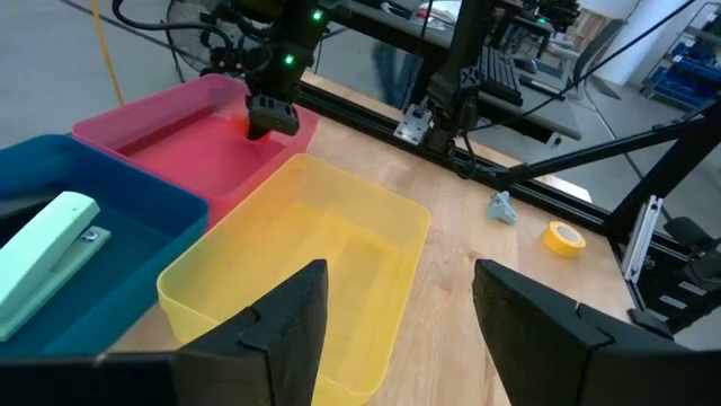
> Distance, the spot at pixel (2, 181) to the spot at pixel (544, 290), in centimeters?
approximately 43.7 cm
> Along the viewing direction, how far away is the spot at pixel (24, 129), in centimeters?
approximately 160.5 cm
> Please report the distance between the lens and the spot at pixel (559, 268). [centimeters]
approximately 54.3 cm
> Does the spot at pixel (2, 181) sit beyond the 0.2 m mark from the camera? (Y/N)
Y
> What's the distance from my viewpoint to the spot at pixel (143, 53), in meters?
approximately 2.563 m
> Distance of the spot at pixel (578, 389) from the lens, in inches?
approximately 2.4 in
